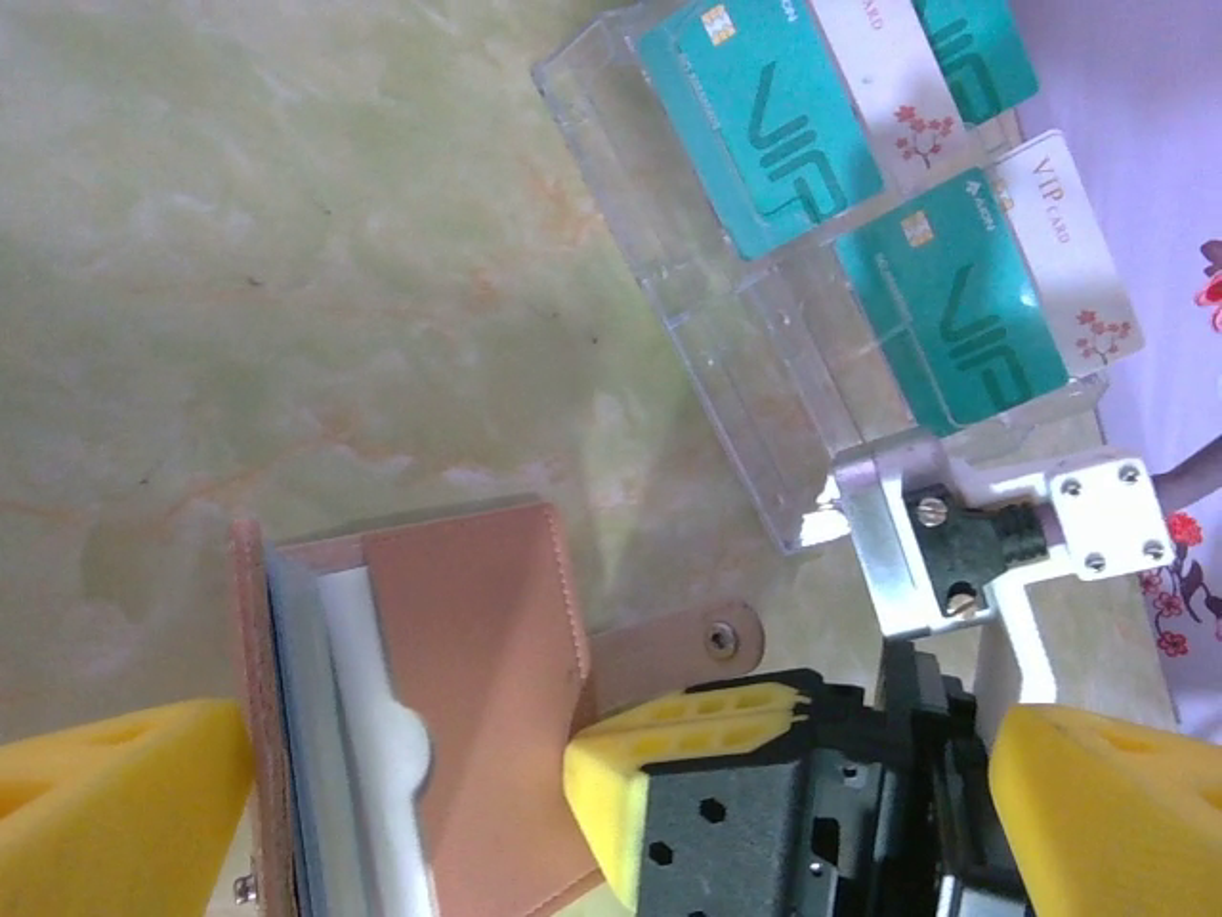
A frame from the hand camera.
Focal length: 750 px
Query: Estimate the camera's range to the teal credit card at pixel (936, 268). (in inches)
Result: Maybe 10.6 in.
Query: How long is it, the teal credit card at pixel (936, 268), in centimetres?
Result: My estimate is 8.4 cm.
